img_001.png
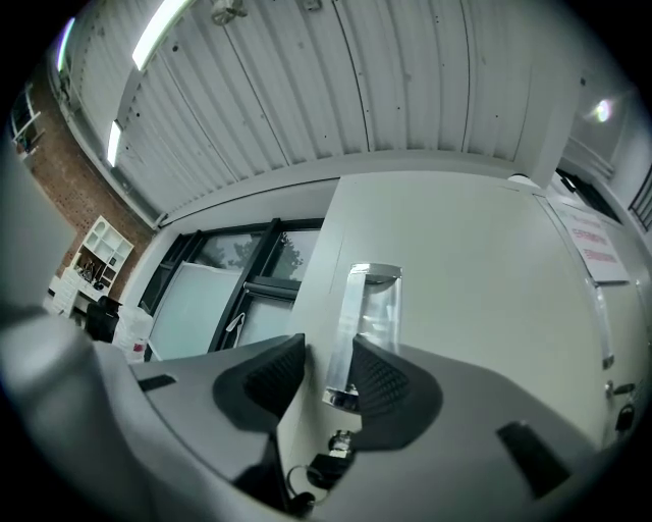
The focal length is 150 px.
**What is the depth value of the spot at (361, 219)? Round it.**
Estimated at 7 inches.

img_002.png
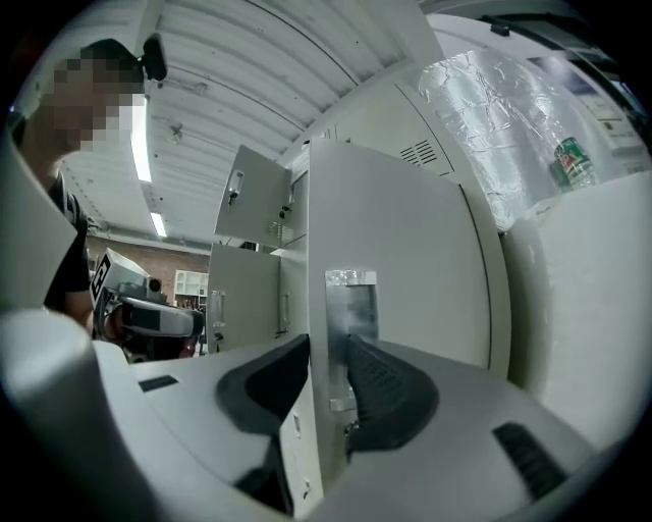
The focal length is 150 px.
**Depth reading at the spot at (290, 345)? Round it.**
Depth: 4 inches.

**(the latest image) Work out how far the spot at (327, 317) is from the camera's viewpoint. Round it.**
It's about 4 inches away.

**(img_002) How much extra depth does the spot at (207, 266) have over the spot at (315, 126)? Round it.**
About 112 inches further away.

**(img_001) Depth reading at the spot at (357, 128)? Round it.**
I'd estimate 36 inches.

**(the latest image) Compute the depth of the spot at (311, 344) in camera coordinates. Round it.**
4 inches, roughly.

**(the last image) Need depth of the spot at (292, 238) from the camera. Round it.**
Looks like 21 inches.

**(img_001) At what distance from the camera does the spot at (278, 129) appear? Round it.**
40 inches, roughly.

